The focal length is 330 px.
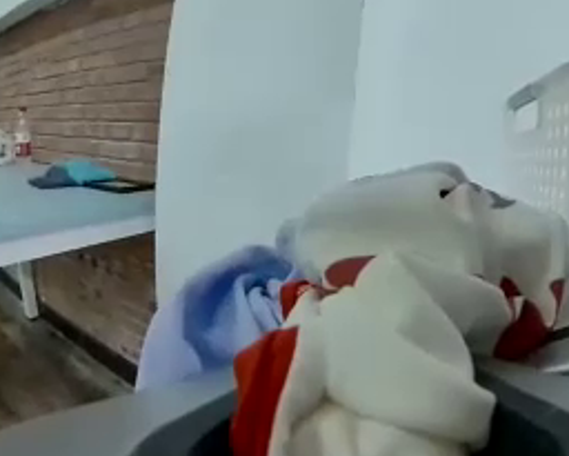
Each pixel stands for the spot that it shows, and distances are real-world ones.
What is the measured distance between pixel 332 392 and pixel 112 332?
1376mm

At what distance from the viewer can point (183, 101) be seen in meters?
0.593

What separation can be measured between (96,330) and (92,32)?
1092 millimetres

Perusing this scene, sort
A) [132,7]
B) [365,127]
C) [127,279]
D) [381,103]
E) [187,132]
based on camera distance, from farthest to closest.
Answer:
1. [127,279]
2. [132,7]
3. [187,132]
4. [381,103]
5. [365,127]

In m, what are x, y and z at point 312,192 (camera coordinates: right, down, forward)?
(0.040, -0.052, 0.491)

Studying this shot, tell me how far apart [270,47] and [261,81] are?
0.054 m

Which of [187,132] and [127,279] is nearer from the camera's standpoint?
[187,132]

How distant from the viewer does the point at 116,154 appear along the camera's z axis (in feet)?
3.314

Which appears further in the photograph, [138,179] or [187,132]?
[138,179]

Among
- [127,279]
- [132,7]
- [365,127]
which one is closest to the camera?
[365,127]

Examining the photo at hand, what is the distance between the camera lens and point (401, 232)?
0.330 feet

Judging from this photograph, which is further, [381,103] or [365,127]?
[381,103]

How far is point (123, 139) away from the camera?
0.985 m

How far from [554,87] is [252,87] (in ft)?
1.421

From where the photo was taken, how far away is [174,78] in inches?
23.53

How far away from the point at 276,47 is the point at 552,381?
1.733ft

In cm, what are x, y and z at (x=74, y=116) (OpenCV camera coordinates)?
(-76.5, -37.3, 111.6)

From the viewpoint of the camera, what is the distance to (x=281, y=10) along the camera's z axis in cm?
46.4

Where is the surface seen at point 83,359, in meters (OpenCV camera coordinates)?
(-0.904, 0.582, 1.419)

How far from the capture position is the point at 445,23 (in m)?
0.496

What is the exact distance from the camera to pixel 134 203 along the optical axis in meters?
0.726

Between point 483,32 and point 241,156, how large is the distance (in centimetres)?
48.4

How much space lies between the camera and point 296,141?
0.489m
